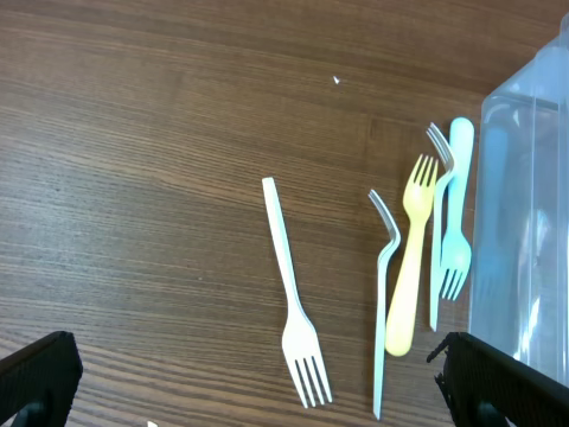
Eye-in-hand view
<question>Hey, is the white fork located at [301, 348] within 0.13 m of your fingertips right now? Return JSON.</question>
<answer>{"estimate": false}</answer>
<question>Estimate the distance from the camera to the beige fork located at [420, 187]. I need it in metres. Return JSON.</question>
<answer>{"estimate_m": 0.316}</answer>
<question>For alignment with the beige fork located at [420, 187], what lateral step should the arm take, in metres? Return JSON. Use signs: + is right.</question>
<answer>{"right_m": 0.129}</answer>
